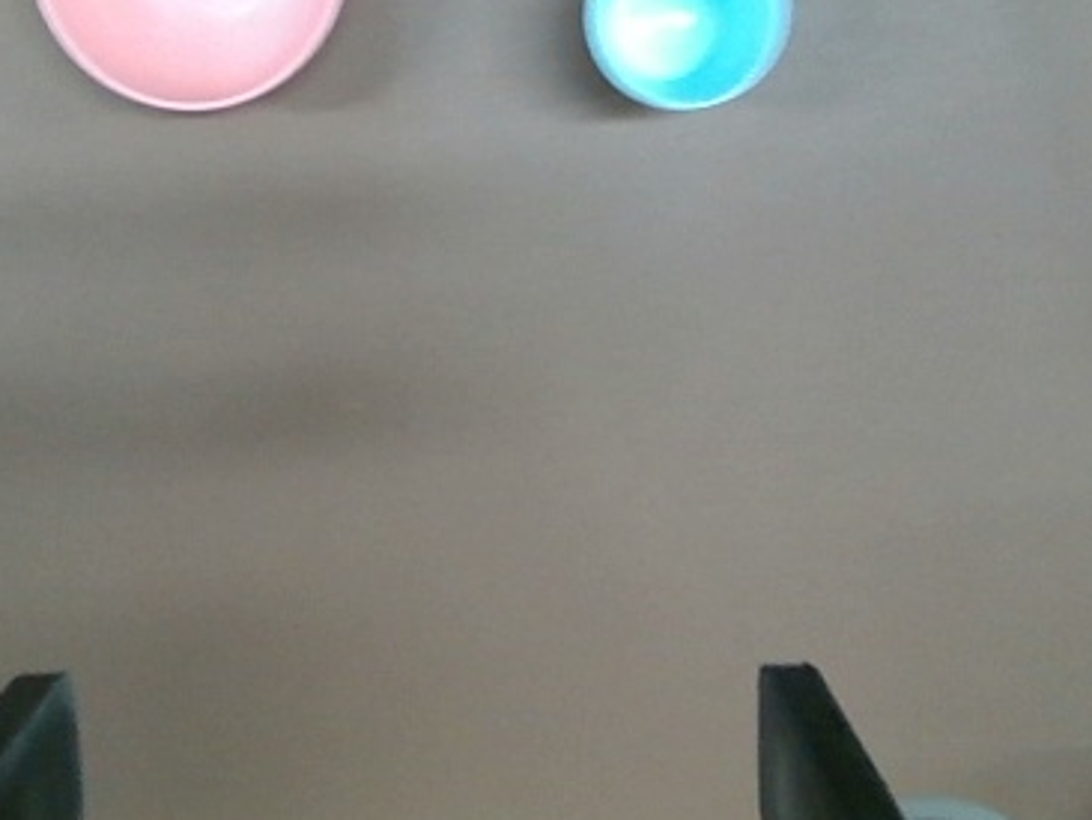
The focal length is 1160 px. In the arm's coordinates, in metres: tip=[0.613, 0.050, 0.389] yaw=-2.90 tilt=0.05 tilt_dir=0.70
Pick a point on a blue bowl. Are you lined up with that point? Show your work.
Blue bowl: at (687, 1)
Going straight down, the gripper lands at: (506, 270)
Error right in the picture ≈ 0.086 m
Error up in the picture ≈ 0.127 m
Picture right, in the arm's axes = (cos(yaw), sin(yaw)) = (cos(-2.90), sin(-2.90)) = (-0.971, -0.239)
Picture up, in the arm's axes = (-sin(yaw), cos(yaw)) = (0.239, -0.971)
Move = error right × picture right + error up × picture up = 0.086 × (-0.971, -0.239) + 0.127 × (0.239, -0.971) = (-0.053, -0.144) m
Goal = tip + move = (0.613, 0.050) + (-0.053, -0.144) = (0.560, -0.094) m
Distance to move = √((-0.053)² + (-0.144)²) = 0.153 m
Lined up (within 0.02 m)? 0.153 ≥ 0.02, so no
